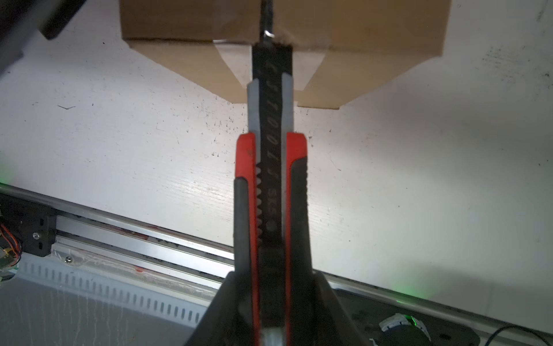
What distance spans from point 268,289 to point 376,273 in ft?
0.828

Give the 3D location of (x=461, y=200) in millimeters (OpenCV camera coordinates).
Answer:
(230, 35, 239)

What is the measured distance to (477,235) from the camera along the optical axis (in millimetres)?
244

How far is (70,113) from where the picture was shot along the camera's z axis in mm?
258

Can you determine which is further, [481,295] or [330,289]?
[481,295]

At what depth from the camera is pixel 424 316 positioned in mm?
262

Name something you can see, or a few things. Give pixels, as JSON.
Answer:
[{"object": "red-and-black utility knife", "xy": [271, 195]}, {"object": "blade", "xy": [271, 63]}]

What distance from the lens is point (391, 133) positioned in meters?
0.234

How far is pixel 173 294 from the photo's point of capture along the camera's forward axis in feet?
0.944

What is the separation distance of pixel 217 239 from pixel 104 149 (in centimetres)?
19.2

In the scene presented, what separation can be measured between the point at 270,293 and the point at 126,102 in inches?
11.42

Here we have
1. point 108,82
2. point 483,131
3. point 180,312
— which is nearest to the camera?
point 483,131

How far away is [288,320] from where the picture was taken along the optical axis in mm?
68

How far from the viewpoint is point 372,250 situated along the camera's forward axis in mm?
258

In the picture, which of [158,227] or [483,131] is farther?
[158,227]

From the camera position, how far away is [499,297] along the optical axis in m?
0.255

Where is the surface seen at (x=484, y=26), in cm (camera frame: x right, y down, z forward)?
(22.7, -14.6, 21.0)

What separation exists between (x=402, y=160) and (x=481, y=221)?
124 mm
